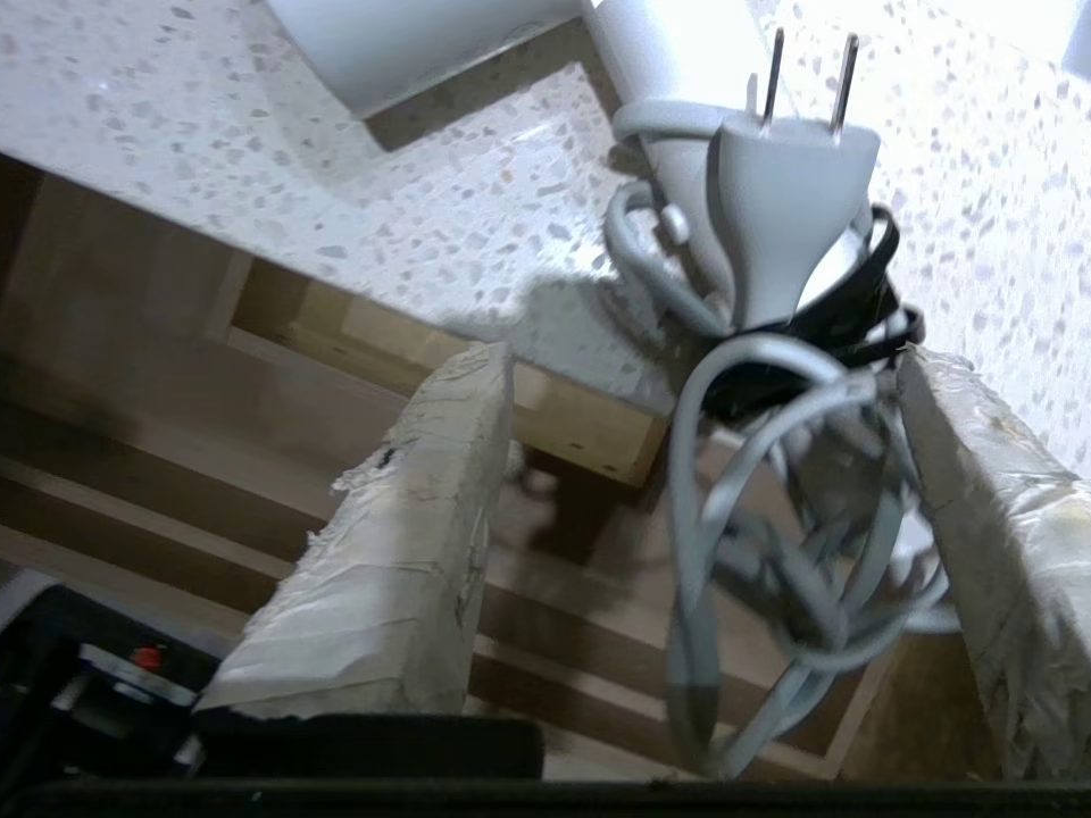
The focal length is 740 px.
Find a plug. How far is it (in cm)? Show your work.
Position in the image: (793, 163)
Edge pixels: (714, 178), (867, 185)
Size in the image = sqrt((867 - 714)^2 + (185 - 178)^2) = 153 px
Physical size: about 3.3 cm
Distance = focal length * physical size / size in the image = 740 * 3.3 / 153 = 16.0 cm
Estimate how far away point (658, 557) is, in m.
0.785
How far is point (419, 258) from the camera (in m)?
0.200
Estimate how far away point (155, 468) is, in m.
0.735
